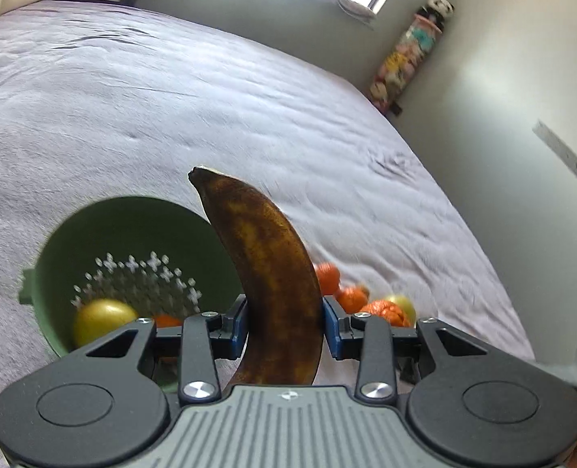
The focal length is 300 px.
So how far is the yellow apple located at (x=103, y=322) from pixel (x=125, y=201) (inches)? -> 5.0 in
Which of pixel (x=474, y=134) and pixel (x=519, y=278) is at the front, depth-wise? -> Pixel (x=519, y=278)
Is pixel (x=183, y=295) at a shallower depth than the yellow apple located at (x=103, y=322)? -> No
